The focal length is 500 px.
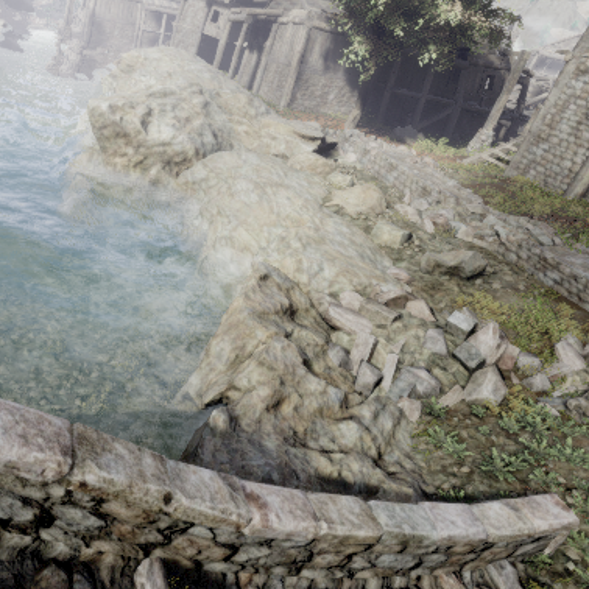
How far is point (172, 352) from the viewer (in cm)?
917

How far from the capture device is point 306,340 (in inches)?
333

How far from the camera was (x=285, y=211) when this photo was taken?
12583 mm

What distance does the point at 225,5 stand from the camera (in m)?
36.3

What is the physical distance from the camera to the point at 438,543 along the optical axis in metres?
5.10

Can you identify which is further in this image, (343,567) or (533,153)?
(533,153)

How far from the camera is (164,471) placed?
10.8 ft

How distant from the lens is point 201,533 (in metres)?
3.57

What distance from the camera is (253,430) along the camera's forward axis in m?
6.02

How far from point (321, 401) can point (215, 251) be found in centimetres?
571

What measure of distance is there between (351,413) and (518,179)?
48.9ft

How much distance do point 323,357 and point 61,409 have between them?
410cm

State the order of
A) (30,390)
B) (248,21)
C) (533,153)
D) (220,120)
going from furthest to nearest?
(248,21) → (533,153) → (220,120) → (30,390)

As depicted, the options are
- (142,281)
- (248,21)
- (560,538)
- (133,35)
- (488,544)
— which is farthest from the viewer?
(133,35)

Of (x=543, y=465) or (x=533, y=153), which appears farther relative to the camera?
(x=533, y=153)

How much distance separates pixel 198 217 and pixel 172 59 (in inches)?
746

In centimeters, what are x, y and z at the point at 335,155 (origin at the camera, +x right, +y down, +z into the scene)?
(154, -550, 1924)

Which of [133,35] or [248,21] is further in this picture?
[133,35]

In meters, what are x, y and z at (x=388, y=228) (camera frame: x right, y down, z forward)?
(2.12, -1.62, 11.98)

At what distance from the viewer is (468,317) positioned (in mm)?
9565

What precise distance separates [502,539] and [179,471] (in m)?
3.68

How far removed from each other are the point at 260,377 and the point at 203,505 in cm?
365

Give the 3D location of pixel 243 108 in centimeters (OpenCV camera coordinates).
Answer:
(-204, -748, 1900)
